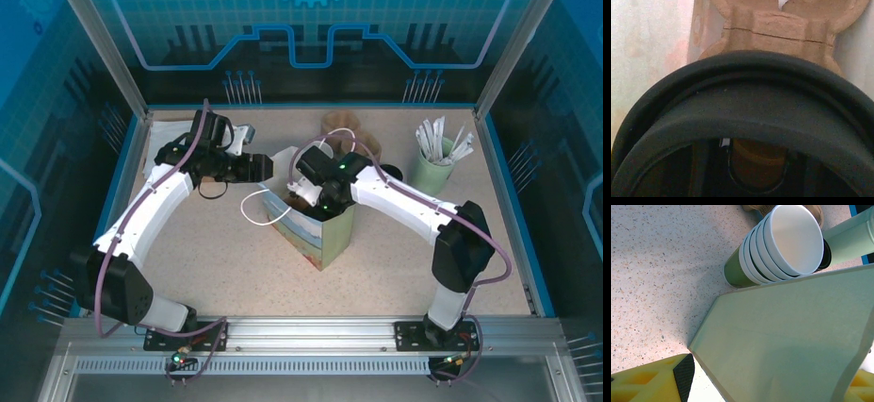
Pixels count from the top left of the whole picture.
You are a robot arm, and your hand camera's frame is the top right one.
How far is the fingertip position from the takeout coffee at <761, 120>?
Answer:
Roughly 4.9 centimetres.
